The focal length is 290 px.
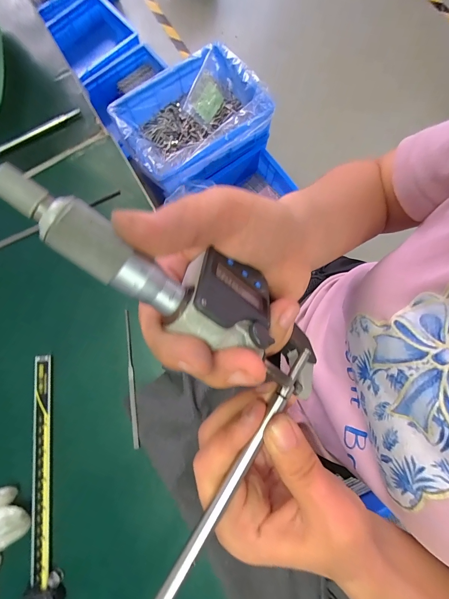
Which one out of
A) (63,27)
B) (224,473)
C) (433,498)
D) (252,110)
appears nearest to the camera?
(224,473)

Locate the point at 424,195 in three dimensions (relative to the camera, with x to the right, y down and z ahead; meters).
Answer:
(0.150, -0.078, 0.216)

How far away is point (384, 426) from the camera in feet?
0.689

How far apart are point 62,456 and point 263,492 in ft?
0.782

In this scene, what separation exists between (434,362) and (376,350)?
4.0cm

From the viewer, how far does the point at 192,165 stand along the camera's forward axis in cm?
80.7

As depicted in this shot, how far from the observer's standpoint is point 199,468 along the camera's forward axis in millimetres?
142

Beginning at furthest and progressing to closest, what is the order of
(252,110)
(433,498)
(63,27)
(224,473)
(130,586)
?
(63,27)
(252,110)
(130,586)
(433,498)
(224,473)

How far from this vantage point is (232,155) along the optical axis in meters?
0.884

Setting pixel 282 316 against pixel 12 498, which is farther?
pixel 12 498

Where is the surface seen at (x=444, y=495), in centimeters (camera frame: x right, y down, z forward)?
(13.0, 11.6, 17.1)

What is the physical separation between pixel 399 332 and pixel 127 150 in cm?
84.4

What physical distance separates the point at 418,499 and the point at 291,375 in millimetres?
131

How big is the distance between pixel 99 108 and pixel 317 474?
4.398 feet

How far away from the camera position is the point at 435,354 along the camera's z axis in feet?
0.578

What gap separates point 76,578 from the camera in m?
0.275

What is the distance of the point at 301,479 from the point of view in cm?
13.1

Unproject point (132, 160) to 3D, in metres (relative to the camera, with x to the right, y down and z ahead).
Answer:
(-0.258, -0.390, 0.807)

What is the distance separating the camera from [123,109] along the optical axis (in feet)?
2.716

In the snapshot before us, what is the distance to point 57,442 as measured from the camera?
29.2 centimetres

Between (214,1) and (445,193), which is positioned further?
(214,1)

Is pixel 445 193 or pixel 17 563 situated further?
pixel 17 563

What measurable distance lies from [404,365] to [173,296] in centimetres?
16.6
